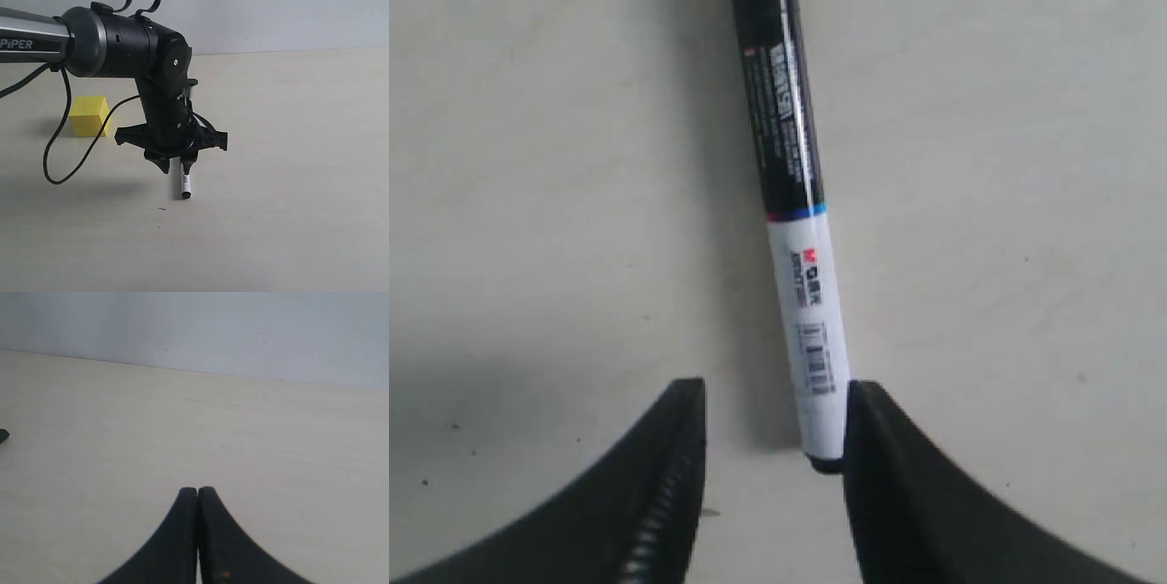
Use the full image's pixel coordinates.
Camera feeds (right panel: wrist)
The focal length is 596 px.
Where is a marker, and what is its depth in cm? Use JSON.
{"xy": [807, 285], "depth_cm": 14.6}
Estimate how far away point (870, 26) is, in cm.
14.0
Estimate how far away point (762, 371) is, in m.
0.16
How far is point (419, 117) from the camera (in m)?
0.14
